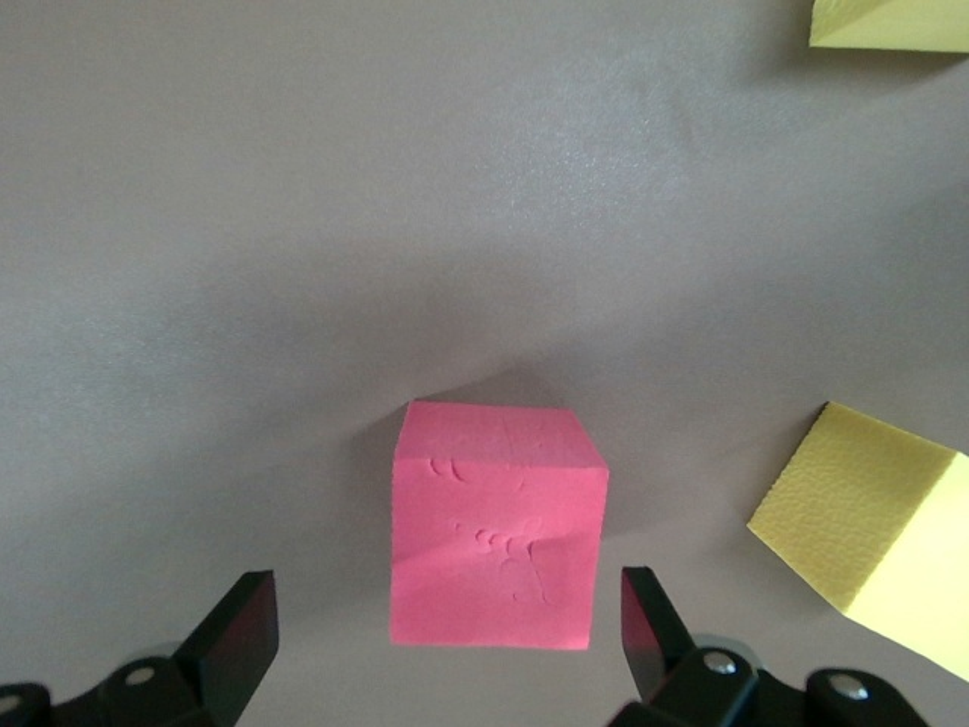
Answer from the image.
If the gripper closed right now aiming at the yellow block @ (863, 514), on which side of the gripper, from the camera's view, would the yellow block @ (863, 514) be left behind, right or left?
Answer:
right
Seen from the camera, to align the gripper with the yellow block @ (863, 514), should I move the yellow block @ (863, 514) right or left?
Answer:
left
